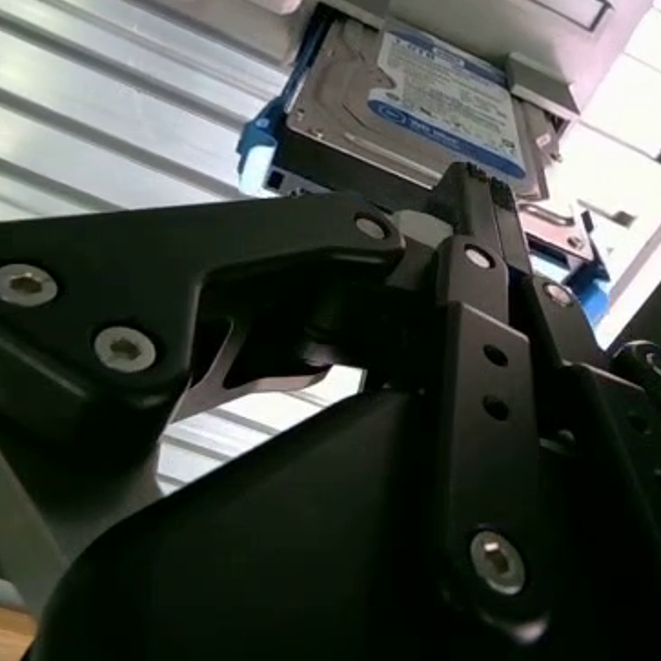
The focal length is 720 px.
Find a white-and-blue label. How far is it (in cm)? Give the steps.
Location: (447, 97)
Edge pixels: (380, 65), (516, 129)
Apparent span = √((516 - 380)² + (129 - 65)²) = 150 px
True span ≈ 5.7 cm
Distance = focal length × true span / apparent span = 720 × 5.7 / 150 = 27.4 cm
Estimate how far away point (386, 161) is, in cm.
20.8
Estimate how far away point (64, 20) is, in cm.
34.0
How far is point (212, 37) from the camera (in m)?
0.34
